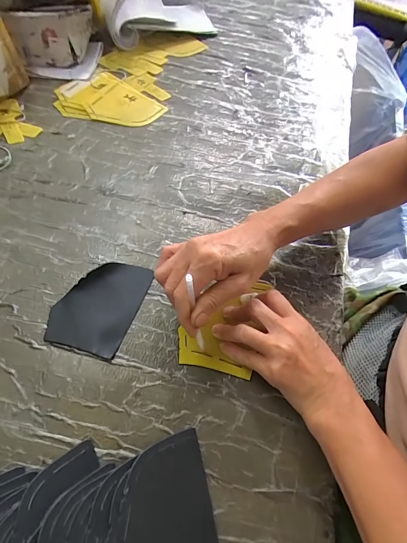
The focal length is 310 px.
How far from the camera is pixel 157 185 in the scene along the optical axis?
0.423 metres

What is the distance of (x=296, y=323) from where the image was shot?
0.989ft

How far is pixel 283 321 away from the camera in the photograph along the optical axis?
29.6cm

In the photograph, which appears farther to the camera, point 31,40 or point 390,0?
point 390,0

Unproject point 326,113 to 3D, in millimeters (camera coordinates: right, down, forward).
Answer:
(197, -253, 499)

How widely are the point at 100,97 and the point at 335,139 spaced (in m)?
0.364

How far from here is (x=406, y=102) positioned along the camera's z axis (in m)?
0.794

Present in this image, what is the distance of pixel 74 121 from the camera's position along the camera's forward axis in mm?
459

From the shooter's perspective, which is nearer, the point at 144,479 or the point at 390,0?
the point at 144,479

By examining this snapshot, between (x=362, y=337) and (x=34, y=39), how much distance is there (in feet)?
2.052

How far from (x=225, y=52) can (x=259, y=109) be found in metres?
0.146

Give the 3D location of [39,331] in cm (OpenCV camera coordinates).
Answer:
(-17.5, 6.4, 33.3)

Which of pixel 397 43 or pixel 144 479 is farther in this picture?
pixel 397 43

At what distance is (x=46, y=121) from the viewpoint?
0.457 meters

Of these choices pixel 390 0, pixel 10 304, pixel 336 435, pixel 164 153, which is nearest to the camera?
pixel 336 435

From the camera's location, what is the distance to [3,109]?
0.453m

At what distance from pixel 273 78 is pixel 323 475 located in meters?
0.570

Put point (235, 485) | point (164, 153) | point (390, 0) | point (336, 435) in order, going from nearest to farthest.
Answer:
point (336, 435) < point (235, 485) < point (164, 153) < point (390, 0)

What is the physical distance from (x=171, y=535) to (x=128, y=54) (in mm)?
642

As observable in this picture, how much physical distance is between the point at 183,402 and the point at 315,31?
0.697 meters

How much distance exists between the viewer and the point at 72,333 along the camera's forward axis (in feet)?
1.092

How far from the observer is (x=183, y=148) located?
0.453 metres

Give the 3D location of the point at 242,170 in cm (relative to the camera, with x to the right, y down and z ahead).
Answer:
(5.6, -14.3, 44.3)
